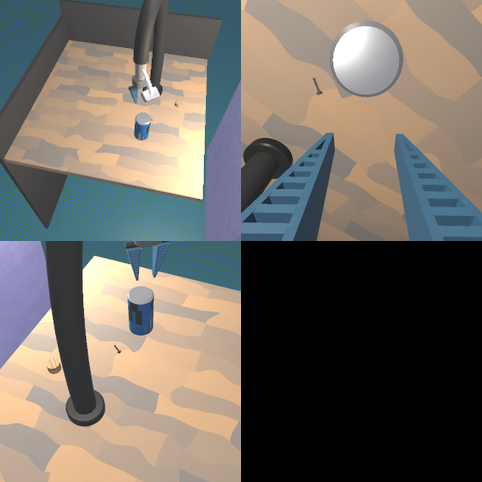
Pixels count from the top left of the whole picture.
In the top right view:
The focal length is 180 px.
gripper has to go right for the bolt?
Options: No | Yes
No
